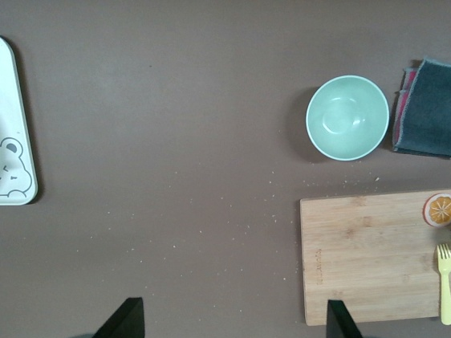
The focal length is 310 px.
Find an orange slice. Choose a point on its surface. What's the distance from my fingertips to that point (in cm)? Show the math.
Where the fingertips would meet: pixel (238, 307), depth ≈ 16.4 cm
Orange slice: pixel (441, 208), depth ≈ 51.2 cm
Forward = object depth - fingertip depth = 51.2 - 16.4 = 34.8 cm
Right of the fingertips ≈ 31.5 cm
Down from the fingertips ≈ -3.6 cm
Distance = √(forward² + right² + down²) = √(34.8² + 31.5² + (-3.6)²) = 47.1 cm
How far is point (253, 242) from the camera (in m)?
0.54
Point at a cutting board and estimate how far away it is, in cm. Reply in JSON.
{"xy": [367, 245], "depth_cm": 52.9}
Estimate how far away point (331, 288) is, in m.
0.55
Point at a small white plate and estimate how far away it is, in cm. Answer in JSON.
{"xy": [18, 184], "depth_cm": 51.8}
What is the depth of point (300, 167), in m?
0.51
